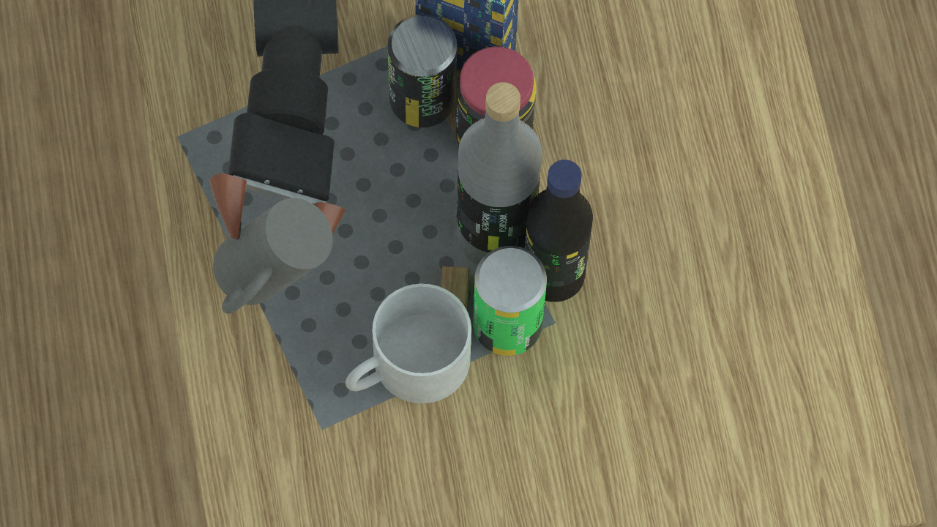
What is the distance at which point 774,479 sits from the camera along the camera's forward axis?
102.05 inches

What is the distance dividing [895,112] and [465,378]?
123.5cm

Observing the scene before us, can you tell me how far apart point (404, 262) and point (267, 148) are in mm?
200

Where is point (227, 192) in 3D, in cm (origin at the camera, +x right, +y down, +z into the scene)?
(-22.0, -6.4, 252.2)

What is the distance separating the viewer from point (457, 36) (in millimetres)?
2673

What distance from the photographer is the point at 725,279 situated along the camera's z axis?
266.8 cm

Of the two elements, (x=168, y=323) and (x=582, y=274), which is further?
(x=168, y=323)

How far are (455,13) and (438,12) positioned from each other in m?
0.022

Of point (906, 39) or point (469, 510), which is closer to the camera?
point (469, 510)

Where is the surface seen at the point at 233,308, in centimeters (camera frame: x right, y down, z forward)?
(-21.3, 4.1, 250.3)

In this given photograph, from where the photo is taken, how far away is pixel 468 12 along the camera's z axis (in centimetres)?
261.7

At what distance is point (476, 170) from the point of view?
2.489 meters

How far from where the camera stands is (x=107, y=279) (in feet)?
11.715

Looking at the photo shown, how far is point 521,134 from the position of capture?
8.096 feet

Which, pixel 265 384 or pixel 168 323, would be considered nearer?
pixel 265 384

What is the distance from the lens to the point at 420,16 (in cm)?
263.5

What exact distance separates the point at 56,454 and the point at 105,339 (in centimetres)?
16.4
